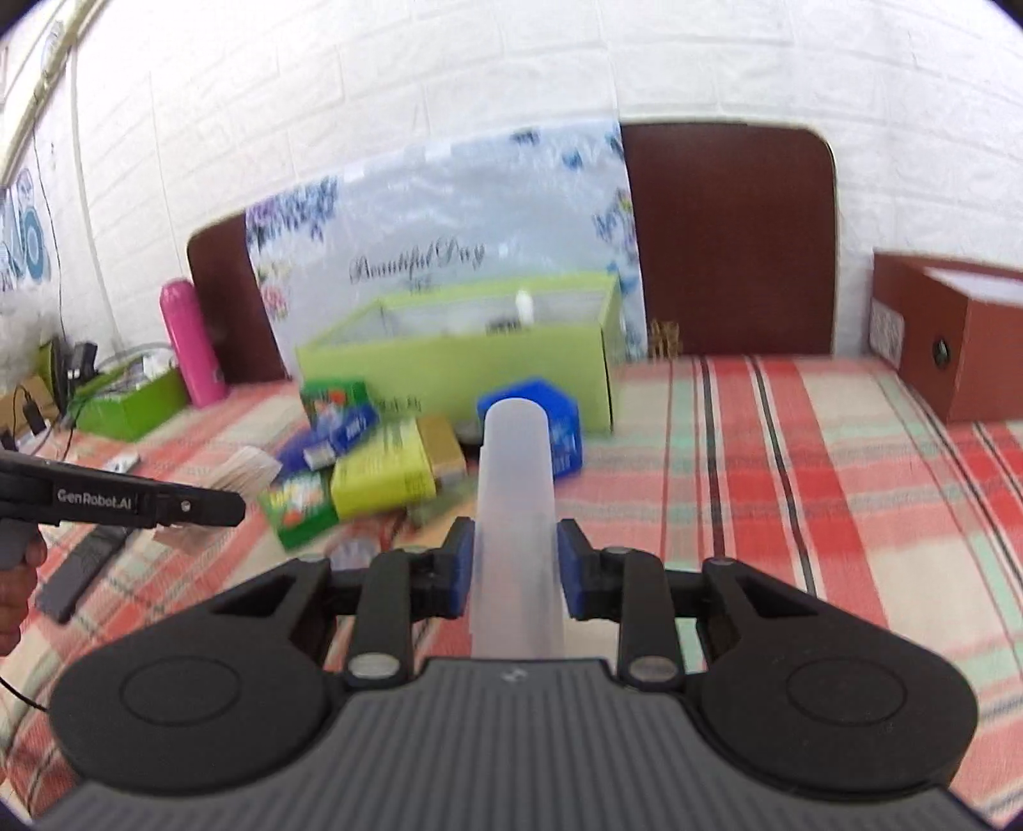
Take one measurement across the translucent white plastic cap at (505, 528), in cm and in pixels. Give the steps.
Real size: about 2.2 cm
Opposite edges: (476, 529), (555, 528)
Apparent size = sqrt((555 - 476)^2 + (529 - 528)^2) = 79 px
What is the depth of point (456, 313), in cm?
51.2
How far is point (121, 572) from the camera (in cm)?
28.8
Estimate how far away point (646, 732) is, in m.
0.04
